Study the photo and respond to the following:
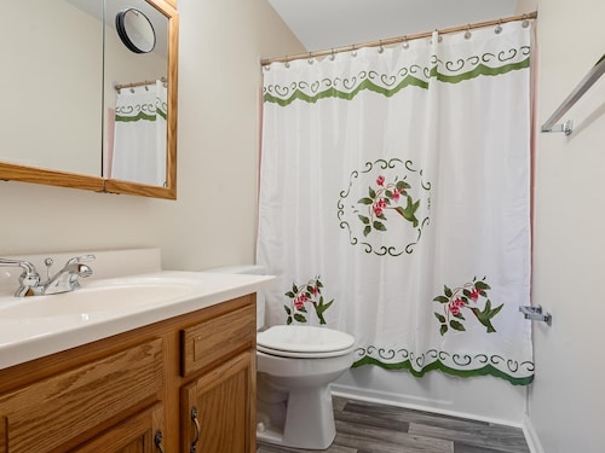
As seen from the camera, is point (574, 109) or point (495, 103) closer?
point (574, 109)

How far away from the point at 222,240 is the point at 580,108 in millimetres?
1636

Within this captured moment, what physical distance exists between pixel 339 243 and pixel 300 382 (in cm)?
80

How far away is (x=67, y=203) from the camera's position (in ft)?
3.88

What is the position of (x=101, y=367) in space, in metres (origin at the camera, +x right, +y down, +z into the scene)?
(-0.39, 0.27, 0.72)

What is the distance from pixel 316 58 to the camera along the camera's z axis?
7.04 feet

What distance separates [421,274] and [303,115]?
3.82 ft

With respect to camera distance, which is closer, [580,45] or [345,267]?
[580,45]

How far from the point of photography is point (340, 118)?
2088 mm

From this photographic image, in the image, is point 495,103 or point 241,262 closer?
point 495,103

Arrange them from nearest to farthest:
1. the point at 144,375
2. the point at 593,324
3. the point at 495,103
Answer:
the point at 144,375 < the point at 593,324 < the point at 495,103

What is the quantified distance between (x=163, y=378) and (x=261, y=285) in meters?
0.44

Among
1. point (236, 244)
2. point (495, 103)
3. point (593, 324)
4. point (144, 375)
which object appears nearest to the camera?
point (144, 375)

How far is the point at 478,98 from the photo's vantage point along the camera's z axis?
1785mm

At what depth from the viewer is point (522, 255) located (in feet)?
5.64

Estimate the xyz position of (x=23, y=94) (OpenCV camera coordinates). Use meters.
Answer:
(-0.80, -0.38, 1.06)

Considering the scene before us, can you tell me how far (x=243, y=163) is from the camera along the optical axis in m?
2.13

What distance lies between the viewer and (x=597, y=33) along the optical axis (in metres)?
1.00

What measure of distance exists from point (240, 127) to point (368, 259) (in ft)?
3.47

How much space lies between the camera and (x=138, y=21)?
139 cm

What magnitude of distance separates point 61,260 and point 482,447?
1.88 m

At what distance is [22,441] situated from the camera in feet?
1.97

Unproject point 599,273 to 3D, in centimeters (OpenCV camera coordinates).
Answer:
(83, 13, 96)
